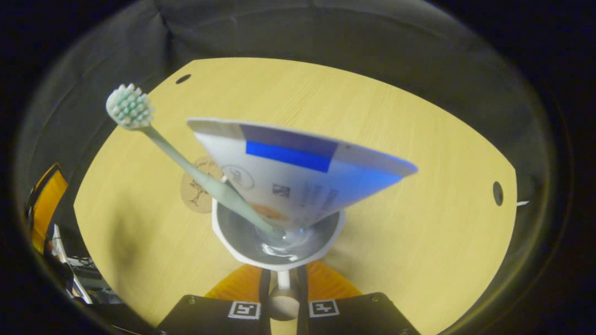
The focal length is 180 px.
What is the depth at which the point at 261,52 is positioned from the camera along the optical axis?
44.9cm

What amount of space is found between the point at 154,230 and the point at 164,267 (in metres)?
0.071

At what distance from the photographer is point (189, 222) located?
20.5cm

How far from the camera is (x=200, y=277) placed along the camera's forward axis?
165 mm

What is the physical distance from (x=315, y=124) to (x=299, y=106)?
0.181ft

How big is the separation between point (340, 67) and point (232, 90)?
280 millimetres

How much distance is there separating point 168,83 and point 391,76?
0.696m

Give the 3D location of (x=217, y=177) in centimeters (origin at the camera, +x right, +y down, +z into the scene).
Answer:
(-11.4, 1.5, 23.2)

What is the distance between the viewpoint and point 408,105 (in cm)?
28.9

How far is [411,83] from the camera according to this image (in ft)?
1.053

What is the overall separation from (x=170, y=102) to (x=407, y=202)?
22.82 inches

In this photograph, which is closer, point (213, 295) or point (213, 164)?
point (213, 295)

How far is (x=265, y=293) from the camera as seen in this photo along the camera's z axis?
79mm

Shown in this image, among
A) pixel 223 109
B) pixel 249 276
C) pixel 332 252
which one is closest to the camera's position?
pixel 249 276

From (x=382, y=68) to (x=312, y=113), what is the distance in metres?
0.255

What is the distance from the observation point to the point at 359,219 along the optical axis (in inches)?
7.82

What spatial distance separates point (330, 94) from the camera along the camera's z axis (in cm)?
30.6

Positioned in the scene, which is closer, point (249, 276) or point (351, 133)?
point (249, 276)

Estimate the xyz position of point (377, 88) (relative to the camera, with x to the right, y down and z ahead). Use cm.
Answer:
(16.9, -19.1, 31.4)

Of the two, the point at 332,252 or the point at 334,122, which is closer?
the point at 332,252

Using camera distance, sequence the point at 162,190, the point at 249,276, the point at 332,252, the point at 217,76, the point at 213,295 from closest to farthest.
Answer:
the point at 213,295 < the point at 249,276 < the point at 332,252 < the point at 162,190 < the point at 217,76

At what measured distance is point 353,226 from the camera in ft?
0.640

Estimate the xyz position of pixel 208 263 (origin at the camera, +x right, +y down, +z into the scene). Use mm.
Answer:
(-113, 139, 176)
